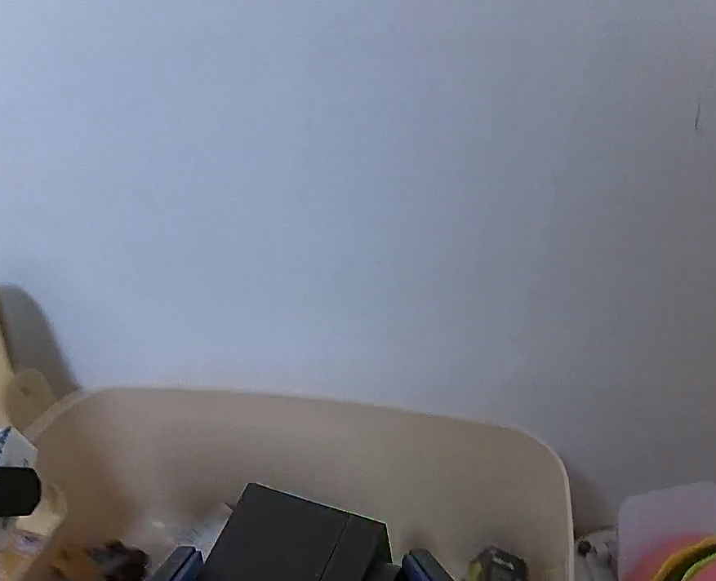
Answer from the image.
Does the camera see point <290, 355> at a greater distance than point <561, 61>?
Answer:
yes
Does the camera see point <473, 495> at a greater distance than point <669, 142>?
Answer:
yes
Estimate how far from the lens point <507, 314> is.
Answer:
about 29.1 centimetres
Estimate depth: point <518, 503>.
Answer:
about 27.3 centimetres
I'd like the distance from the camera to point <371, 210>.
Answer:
about 28.5 centimetres
